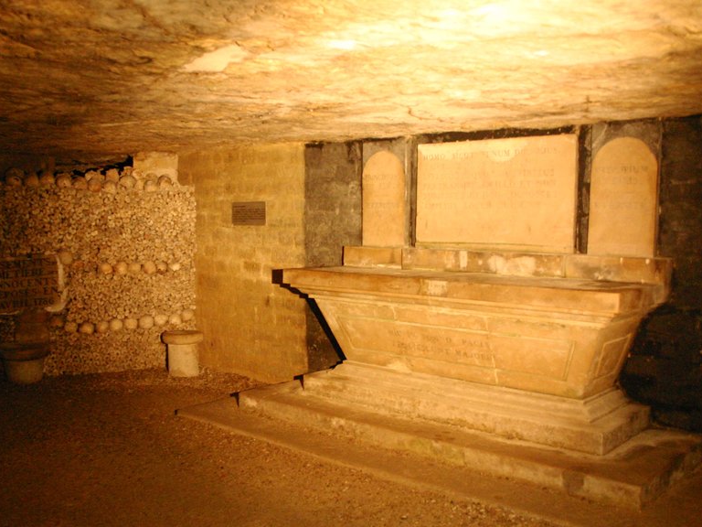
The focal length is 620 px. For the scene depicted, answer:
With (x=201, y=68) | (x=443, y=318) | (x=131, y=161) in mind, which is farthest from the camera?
(x=131, y=161)

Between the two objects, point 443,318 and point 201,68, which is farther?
point 443,318

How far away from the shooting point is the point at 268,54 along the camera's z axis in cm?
264

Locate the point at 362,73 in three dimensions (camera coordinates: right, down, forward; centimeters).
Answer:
(5, -91, 301)

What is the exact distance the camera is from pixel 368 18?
219cm

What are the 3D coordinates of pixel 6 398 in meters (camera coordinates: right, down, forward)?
(-3.11, 1.22, 5.43)

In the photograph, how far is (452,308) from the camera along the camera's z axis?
409cm

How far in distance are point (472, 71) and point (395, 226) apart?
2.32 m

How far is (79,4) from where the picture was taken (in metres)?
2.01

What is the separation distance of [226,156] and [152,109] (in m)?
2.45

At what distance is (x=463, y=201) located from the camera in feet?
15.7

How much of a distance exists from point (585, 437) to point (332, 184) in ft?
9.64

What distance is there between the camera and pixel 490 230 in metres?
4.66

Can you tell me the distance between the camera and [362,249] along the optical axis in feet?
17.7

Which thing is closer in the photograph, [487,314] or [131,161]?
[487,314]

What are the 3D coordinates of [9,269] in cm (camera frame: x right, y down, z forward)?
(-344, 6, 608)

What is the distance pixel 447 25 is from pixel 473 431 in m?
2.71

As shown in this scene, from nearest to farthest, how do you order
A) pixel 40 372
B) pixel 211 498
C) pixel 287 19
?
1. pixel 287 19
2. pixel 211 498
3. pixel 40 372

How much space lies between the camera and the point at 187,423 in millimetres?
4817

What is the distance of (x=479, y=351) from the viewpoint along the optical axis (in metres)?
4.19

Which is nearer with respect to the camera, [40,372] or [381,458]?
[381,458]

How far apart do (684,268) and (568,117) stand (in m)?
1.18

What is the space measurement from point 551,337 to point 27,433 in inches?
148
